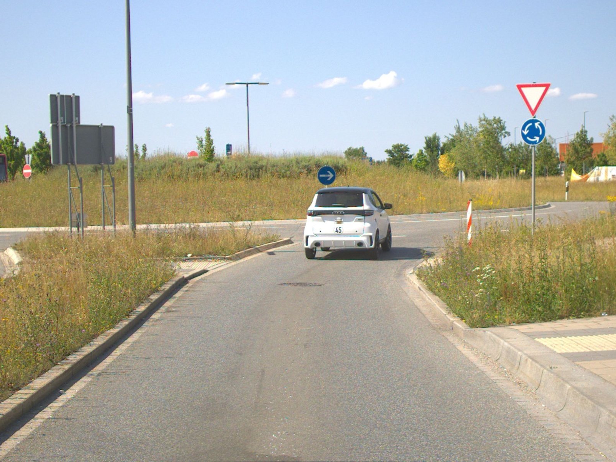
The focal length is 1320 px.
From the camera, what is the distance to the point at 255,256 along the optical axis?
90.8 feet

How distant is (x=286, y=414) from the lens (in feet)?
31.1

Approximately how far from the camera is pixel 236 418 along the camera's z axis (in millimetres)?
9338

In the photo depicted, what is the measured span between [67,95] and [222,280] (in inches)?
330

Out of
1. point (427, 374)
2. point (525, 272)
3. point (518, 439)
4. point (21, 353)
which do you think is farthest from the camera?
point (525, 272)

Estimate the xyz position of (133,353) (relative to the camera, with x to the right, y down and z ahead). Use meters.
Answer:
(-1.74, 1.22, 13.23)

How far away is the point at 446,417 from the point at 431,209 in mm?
32195

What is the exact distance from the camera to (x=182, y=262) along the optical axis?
22.2m

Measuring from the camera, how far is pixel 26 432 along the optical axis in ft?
28.7

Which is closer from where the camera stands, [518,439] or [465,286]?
[518,439]

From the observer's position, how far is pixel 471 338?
1457cm

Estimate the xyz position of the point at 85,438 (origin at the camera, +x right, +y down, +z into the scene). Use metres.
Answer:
(-1.43, 1.33, 8.48)

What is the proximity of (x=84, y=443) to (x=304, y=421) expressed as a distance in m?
1.60

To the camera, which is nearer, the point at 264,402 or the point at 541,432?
the point at 541,432

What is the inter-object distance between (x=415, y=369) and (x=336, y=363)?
76 centimetres

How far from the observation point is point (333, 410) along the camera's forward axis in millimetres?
9734

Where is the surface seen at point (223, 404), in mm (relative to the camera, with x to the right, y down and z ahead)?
(-641, 1308, 10031)

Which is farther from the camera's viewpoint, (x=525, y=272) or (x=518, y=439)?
(x=525, y=272)

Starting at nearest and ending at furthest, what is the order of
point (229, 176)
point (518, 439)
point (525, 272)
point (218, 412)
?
point (518, 439)
point (218, 412)
point (525, 272)
point (229, 176)

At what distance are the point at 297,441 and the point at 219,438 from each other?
516 millimetres

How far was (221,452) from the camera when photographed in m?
8.10

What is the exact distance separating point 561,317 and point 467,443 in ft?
21.0

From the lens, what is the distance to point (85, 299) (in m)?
14.1
